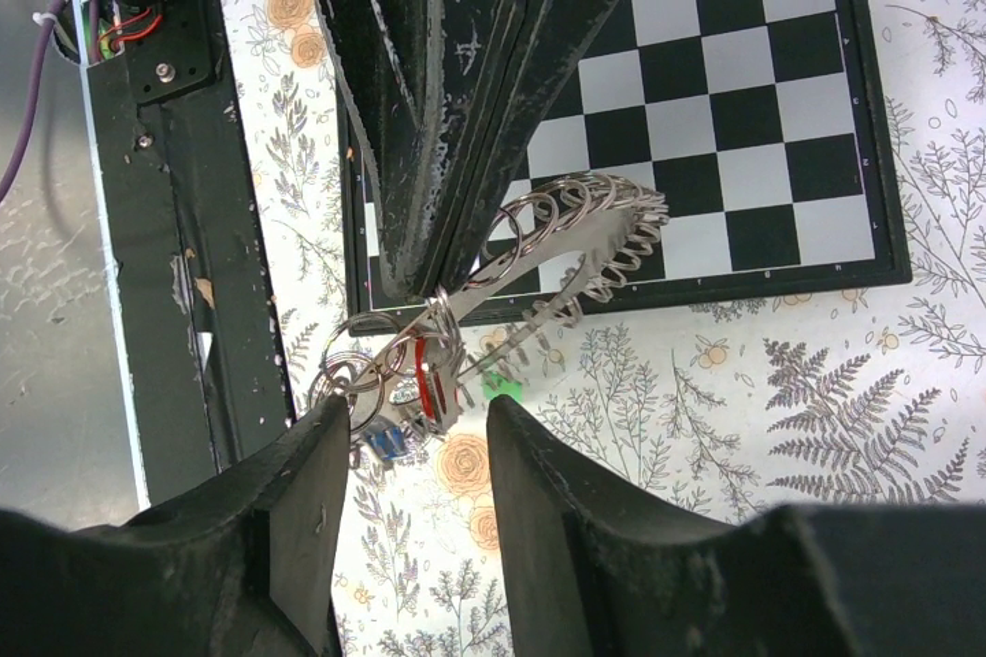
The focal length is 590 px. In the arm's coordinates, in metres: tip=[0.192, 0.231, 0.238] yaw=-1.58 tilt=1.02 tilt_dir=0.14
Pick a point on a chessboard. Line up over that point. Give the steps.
Chessboard: at (719, 103)
Going straight down, the gripper lands at: (508, 408)
Gap right in the picture ≈ 0.128 m
Gap up in the picture ≈ 0.175 m
Picture right, in the arm's axes = (cos(yaw), sin(yaw)) = (cos(-1.58), sin(-1.58)) = (-0.009, -1.000)
Picture up, in the arm's axes = (-sin(yaw), cos(yaw)) = (1.000, -0.009)
Move = gap right × picture right + gap up × picture up = 0.128 × (-0.009, -1.000) + 0.175 × (1.000, -0.009) = (0.174, -0.130) m
Goal = tip + move = (0.192, 0.231) + (0.174, -0.130) = (0.366, 0.101) m
Length of the move = √(0.174² + (-0.130)²) = 0.217 m
Lined up already (within 0.02 m)? 0.217 ≥ 0.02, so no
